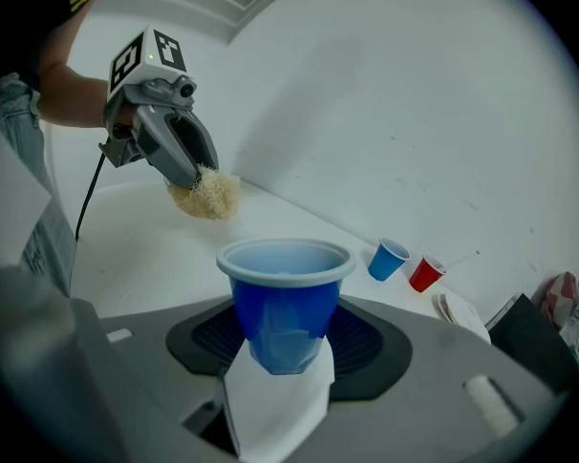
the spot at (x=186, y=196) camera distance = 119 mm
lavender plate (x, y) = not in view
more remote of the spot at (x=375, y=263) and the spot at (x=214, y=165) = the spot at (x=375, y=263)
